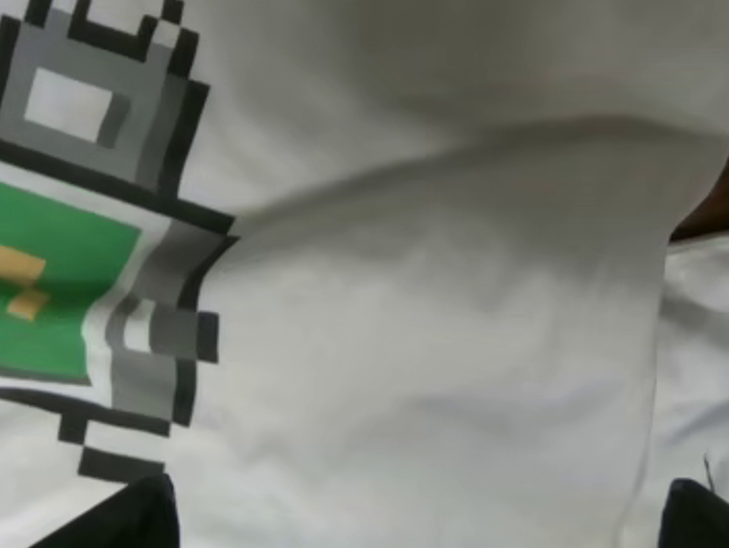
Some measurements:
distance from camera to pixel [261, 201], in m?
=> 0.192 m
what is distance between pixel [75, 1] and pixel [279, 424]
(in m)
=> 0.130 m
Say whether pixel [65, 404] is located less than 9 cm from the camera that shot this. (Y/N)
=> N
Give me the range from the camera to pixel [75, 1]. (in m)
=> 0.188 m
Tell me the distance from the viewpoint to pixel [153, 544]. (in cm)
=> 8.9 cm
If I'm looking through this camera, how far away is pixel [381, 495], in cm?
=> 20.1 cm
